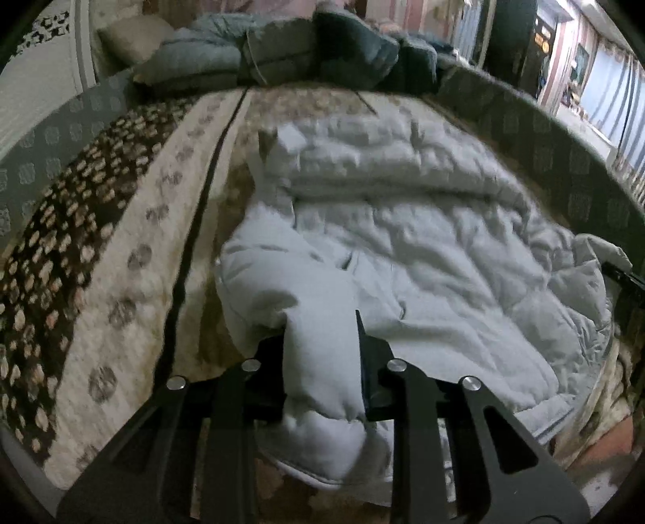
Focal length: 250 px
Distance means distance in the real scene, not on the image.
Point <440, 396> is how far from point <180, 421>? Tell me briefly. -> Approximately 82 mm.
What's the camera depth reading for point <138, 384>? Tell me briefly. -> Approximately 175 mm.
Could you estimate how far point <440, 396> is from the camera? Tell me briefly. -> Depth: 66 mm.
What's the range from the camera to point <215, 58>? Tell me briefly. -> 707 mm, roughly.
